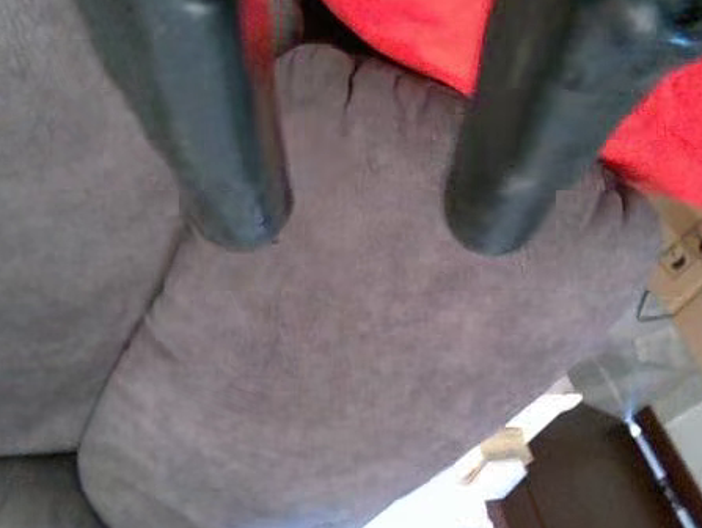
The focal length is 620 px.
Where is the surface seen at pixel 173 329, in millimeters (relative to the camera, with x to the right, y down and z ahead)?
(-124, 46, 437)

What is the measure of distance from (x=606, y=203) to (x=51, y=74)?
32.1 cm

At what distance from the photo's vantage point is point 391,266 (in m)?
0.338

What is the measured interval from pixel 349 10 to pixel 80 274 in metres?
0.267

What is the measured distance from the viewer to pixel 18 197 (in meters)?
0.376

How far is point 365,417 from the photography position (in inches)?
16.31

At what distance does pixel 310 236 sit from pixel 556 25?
0.284 meters

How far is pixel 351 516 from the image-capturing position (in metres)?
0.546

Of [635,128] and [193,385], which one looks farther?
[193,385]

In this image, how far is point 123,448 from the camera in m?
0.555

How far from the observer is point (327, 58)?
0.340 meters

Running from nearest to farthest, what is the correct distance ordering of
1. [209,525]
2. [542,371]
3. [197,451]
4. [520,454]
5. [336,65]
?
[336,65], [542,371], [197,451], [209,525], [520,454]

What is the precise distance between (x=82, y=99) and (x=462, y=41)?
0.215m

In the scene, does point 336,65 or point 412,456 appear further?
point 412,456

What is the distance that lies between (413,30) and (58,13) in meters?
0.190

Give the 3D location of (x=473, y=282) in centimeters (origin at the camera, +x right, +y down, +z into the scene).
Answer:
(6.7, 1.0, 34.1)

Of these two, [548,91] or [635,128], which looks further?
[635,128]

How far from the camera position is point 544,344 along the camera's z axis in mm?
383

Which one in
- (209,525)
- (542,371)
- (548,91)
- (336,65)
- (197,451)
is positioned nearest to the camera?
(548,91)

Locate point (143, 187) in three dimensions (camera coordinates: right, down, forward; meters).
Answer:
(-0.134, -0.049, 0.402)

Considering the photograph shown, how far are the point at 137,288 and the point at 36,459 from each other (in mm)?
291

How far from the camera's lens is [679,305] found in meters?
1.077

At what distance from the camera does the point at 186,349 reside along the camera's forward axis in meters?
0.433
